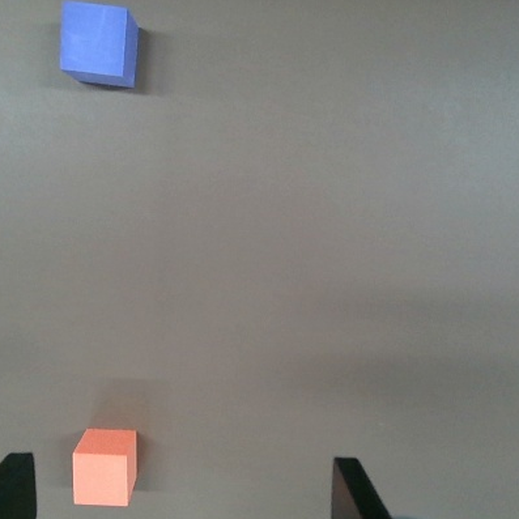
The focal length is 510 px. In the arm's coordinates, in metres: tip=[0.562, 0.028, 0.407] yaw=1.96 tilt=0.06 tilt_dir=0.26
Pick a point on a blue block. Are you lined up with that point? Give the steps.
Blue block: pixel (101, 34)
Spot straight below the gripper: (211, 270)
Gap right in the picture ~ -0.096 m
Gap up in the picture ~ 0.229 m
Picture right, in the arm's axes = (cos(yaw), sin(yaw)) = (cos(1.96), sin(1.96)) = (-0.379, 0.925)
Picture up, in the arm's axes = (-sin(yaw), cos(yaw)) = (-0.925, -0.379)
Move = gap right * picture right + gap up * picture up = -0.096 * (-0.379, 0.925) + 0.229 * (-0.925, -0.379) = (-0.175, -0.176) m
Goal = tip + move = (0.562, 0.028) + (-0.175, -0.176) = (0.387, -0.148) m
Distance to move = sqrt((-0.175)**2 + (-0.176)**2) = 0.248 m
Lined up (within 0.02 m)? 0.248 >= 0.02, so no
